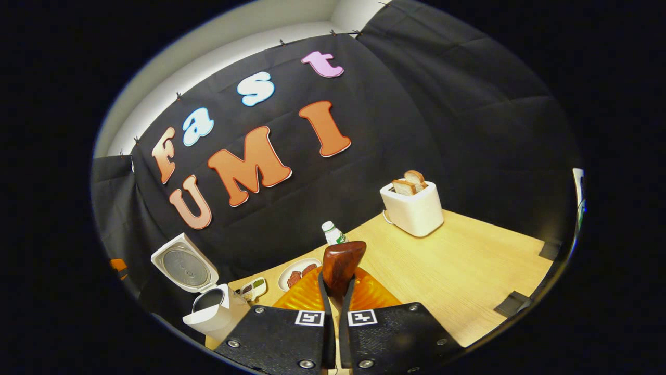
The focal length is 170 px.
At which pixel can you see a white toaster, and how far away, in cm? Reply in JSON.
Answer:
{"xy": [413, 208], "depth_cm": 42.1}

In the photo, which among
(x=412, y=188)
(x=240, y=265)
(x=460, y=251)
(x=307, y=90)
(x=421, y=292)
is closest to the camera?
(x=421, y=292)

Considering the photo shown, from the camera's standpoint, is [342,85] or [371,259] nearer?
[371,259]

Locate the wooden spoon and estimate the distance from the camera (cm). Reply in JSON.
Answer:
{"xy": [341, 263], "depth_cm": 10.0}

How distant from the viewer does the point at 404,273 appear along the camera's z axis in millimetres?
364

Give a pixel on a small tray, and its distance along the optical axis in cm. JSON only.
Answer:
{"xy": [253, 287], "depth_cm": 57.9}

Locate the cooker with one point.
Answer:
(207, 312)

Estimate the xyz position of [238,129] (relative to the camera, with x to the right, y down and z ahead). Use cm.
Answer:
(-47.9, -34.3, 66.8)

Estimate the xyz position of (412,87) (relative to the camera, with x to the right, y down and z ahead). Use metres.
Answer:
(0.422, -0.639, 0.665)

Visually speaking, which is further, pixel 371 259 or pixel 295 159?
pixel 295 159

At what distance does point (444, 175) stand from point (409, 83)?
63.3 cm

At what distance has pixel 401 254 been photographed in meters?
0.440

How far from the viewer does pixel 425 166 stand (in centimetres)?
84.3

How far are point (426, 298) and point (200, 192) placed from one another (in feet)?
3.475

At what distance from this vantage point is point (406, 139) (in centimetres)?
80.1

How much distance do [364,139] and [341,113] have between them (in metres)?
0.189

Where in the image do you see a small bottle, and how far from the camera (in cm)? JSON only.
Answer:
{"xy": [333, 233], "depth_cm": 47.6}

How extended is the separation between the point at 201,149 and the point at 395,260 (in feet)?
3.406

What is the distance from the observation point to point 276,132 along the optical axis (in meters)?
0.706

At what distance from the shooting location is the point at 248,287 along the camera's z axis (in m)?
0.595

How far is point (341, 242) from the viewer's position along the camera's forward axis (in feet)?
1.562

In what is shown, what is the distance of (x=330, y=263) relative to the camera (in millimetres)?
101
